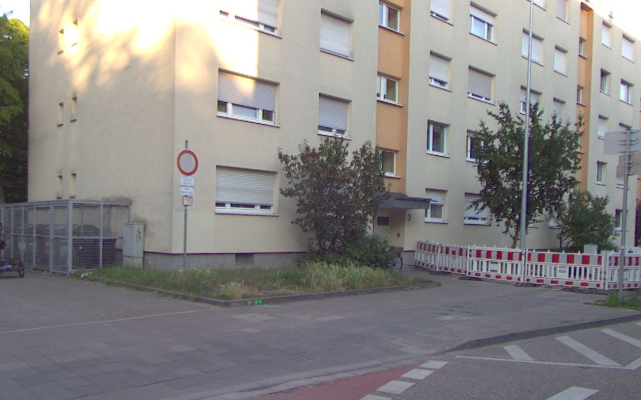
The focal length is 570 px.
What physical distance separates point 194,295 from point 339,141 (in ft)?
27.6

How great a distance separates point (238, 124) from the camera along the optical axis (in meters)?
17.1

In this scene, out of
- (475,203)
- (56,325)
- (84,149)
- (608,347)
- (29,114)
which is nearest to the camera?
(56,325)

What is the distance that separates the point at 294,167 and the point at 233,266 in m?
3.47

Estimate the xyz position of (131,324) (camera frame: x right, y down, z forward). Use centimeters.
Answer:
(-279, 177, 804)

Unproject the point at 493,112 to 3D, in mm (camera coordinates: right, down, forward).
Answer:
(7935, -3859, 27977)

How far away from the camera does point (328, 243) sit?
19.7m

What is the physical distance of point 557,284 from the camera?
1858 centimetres

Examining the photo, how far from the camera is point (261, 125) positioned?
1776 centimetres

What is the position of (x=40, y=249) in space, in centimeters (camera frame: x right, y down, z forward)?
(-898, 151, 1724)

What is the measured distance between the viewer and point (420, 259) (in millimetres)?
23047

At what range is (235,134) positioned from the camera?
17.0 metres

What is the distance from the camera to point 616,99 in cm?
3910

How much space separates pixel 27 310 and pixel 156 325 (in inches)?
104

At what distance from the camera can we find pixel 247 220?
56.7ft

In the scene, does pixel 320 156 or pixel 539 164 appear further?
pixel 539 164

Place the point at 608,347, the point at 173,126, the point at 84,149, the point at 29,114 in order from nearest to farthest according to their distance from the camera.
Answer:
the point at 608,347 < the point at 173,126 < the point at 84,149 < the point at 29,114

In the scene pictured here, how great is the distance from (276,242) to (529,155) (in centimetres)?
933

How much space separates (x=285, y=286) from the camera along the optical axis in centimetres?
1330

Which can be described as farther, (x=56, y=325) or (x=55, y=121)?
(x=55, y=121)

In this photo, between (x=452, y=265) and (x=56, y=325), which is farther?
(x=452, y=265)

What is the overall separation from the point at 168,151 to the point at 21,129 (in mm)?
14979

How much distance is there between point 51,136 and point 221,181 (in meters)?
9.70
